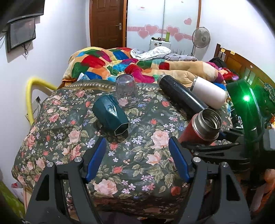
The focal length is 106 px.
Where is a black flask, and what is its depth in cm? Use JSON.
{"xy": [180, 94], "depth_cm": 29.8}
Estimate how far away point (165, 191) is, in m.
0.166
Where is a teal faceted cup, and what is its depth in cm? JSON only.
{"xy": [109, 116], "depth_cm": 22.9}
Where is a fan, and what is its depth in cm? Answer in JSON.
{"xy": [200, 37], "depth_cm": 121.1}
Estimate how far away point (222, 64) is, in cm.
93.9
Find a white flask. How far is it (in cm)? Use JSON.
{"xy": [207, 92], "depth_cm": 30.4}
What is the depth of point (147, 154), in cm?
22.4
